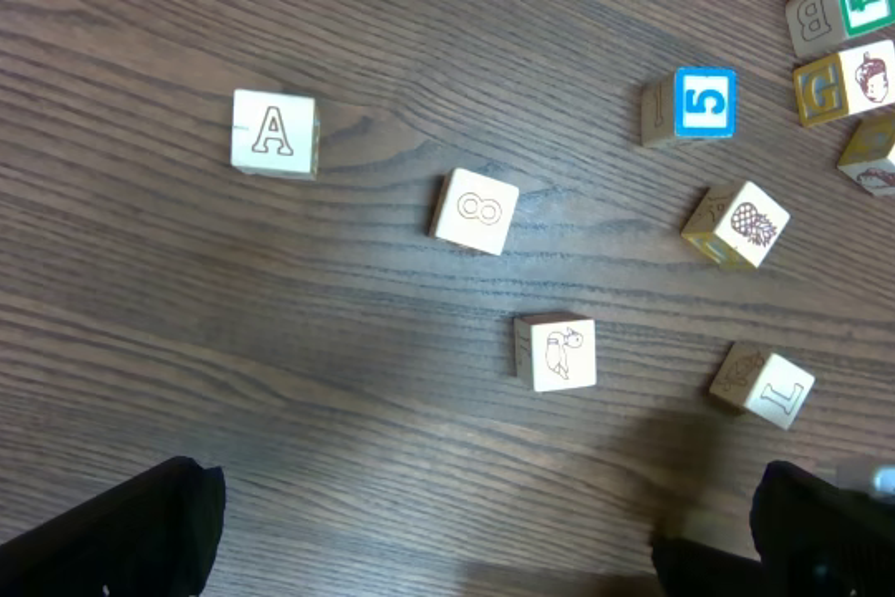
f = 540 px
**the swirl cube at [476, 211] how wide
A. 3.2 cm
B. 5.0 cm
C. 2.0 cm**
A

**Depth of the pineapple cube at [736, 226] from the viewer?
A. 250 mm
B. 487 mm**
A

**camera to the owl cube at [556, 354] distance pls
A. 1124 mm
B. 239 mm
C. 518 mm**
B

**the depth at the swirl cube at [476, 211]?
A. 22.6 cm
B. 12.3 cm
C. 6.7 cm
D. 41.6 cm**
A

